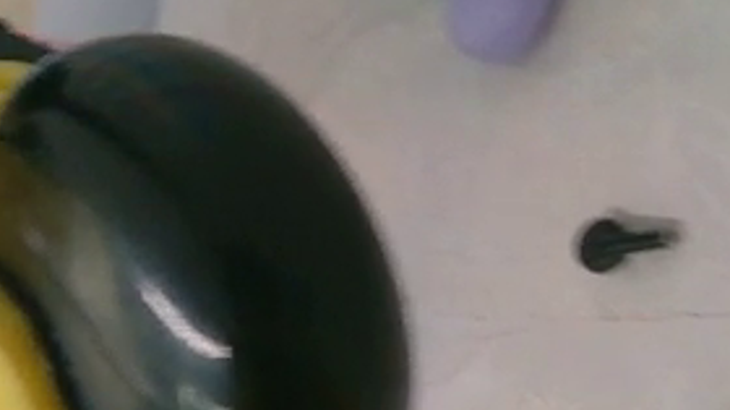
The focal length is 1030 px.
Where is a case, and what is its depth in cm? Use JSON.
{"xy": [202, 301], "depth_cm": 7.4}
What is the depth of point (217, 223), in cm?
7.7
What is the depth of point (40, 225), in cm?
8.4
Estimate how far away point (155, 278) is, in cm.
7.6
